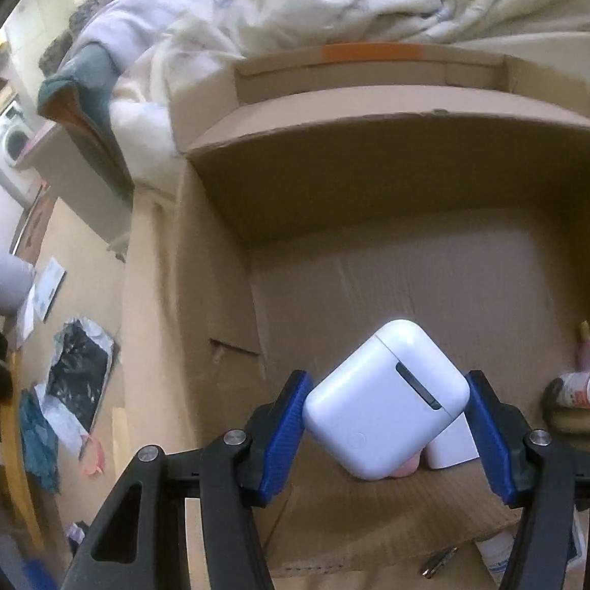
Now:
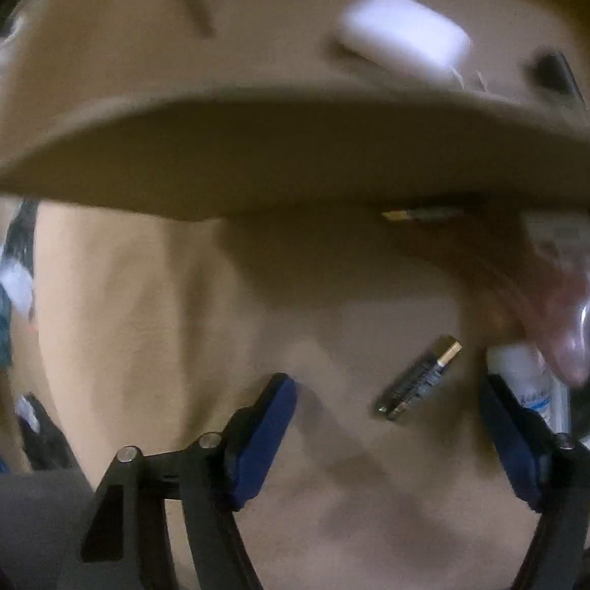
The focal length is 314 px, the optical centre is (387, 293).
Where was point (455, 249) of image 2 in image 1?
hidden
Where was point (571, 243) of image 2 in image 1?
hidden
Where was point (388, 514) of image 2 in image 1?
out of view
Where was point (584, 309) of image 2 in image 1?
hidden
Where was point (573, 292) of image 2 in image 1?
hidden
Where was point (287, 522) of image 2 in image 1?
out of view
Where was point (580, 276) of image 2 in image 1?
hidden
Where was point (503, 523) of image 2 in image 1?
out of view
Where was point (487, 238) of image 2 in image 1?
hidden
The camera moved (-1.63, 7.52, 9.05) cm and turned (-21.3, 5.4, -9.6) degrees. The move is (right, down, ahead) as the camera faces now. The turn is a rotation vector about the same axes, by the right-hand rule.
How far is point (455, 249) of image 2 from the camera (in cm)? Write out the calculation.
Match in image 1: hidden, so can't triangulate
Depth by eye ≈ 12.6 cm
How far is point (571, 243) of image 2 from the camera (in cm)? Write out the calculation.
Match in image 1: hidden, so can't triangulate
Depth by eye ≈ 12.7 cm
